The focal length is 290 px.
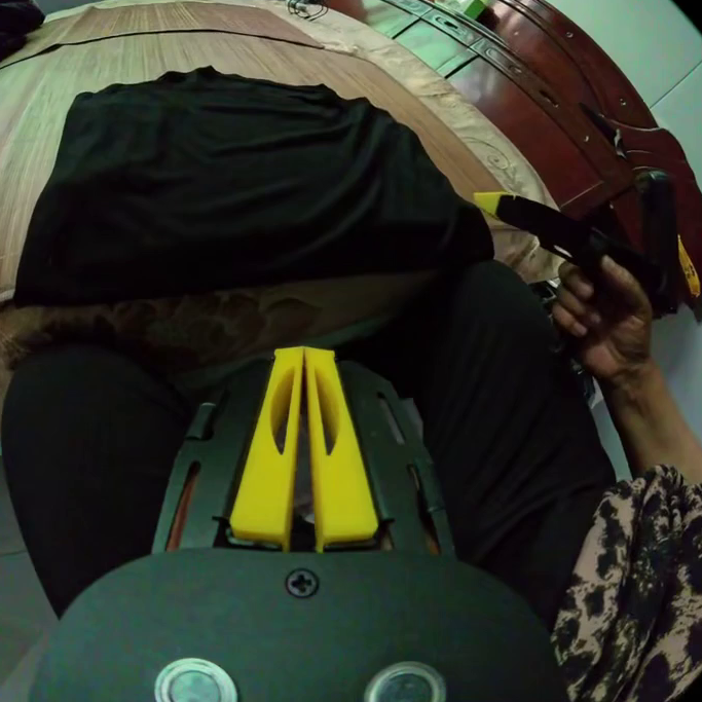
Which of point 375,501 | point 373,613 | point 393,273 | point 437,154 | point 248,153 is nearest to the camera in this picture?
point 373,613

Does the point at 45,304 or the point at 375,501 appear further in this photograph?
the point at 45,304

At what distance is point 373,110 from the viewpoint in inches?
19.12

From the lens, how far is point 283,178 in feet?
0.993

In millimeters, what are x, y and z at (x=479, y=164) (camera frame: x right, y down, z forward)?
(365, -495, 663)

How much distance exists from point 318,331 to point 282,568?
36.0 centimetres

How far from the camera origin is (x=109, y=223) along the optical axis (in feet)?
0.608

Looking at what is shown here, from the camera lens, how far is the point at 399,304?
466 mm

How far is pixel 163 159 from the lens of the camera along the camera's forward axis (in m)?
0.234

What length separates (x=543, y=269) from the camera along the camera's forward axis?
2.350 feet

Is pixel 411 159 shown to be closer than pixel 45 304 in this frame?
No

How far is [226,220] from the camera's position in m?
0.249

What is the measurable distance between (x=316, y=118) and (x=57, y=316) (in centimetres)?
46.8

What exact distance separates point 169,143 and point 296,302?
25.4 cm

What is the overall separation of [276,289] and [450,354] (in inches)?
10.03

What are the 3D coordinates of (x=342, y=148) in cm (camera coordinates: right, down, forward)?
(-0.2, -30.5, 37.9)

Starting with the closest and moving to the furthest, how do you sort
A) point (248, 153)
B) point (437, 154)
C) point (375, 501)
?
point (375, 501) → point (248, 153) → point (437, 154)

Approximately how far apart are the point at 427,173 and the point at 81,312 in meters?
0.535

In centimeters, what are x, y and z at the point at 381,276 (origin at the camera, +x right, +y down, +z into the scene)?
(4.2, -9.7, 37.9)

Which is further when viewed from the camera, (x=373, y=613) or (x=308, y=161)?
(x=308, y=161)

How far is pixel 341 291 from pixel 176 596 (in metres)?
0.346

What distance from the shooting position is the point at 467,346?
392 millimetres

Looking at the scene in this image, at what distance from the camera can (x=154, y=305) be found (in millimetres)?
222
